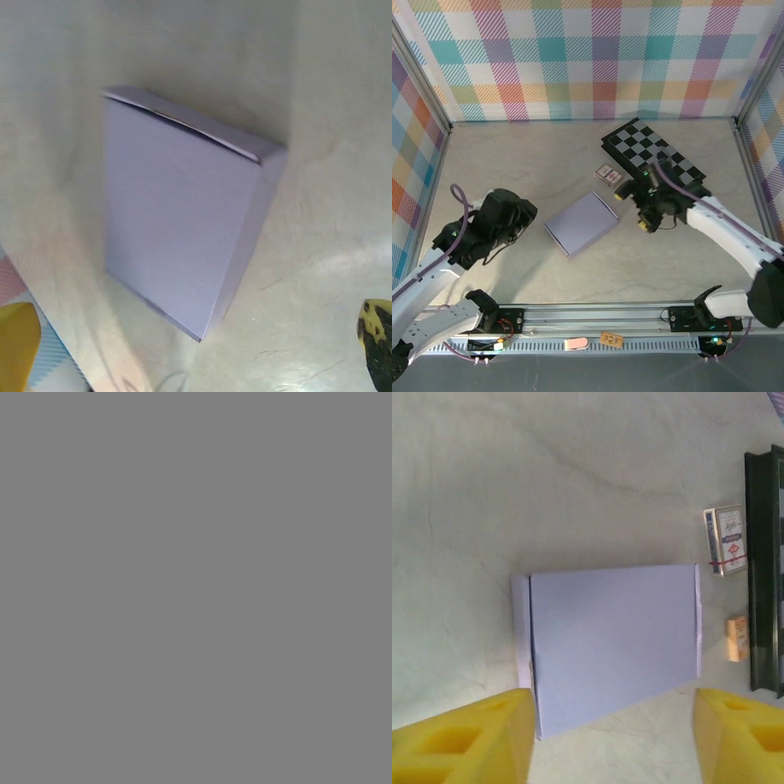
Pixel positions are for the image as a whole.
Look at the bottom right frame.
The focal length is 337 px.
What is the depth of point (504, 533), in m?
0.28
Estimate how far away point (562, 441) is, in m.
0.31
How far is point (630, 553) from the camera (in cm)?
35.8
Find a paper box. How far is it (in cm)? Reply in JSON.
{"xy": [612, 639], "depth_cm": 30.6}
